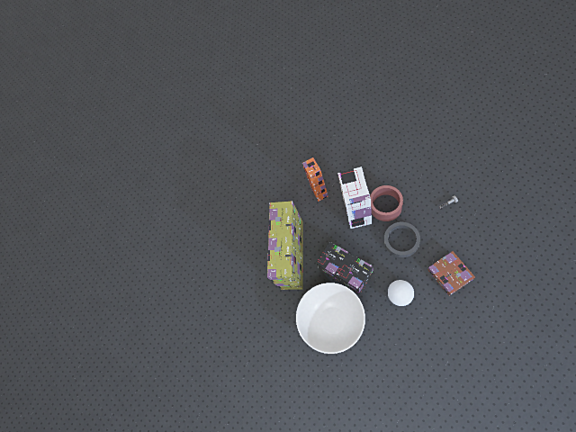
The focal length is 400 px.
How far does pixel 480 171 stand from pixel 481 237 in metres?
0.199

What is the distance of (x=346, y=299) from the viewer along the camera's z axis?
108.4 cm

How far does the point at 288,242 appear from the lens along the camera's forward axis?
1.030 meters

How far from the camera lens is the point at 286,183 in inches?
50.31

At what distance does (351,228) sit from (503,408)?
571mm

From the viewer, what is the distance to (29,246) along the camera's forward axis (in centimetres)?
139.9

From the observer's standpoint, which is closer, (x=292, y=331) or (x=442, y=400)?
(x=442, y=400)

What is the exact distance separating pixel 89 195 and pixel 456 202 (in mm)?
1209

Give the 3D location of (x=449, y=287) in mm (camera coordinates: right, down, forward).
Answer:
(414, 183, 1035)

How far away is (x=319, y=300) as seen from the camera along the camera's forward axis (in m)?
1.104

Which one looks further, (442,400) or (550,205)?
(550,205)

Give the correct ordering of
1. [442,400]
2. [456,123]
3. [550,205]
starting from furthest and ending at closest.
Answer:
[456,123] → [550,205] → [442,400]

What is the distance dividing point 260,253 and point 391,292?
15.63 inches

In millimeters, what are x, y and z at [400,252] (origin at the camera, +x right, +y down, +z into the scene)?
(308, 99, 1100)

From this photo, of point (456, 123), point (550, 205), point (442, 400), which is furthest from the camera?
point (456, 123)

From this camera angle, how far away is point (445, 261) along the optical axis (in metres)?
1.061

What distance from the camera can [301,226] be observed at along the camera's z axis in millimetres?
1195

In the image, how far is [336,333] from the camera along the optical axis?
3.537 feet

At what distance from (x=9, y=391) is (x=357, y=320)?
106.6cm

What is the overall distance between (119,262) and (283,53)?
36.46 inches

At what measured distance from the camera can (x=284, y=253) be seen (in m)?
1.022

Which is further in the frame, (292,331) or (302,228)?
(302,228)

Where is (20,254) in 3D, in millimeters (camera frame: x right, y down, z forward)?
(-924, 132, 1394)
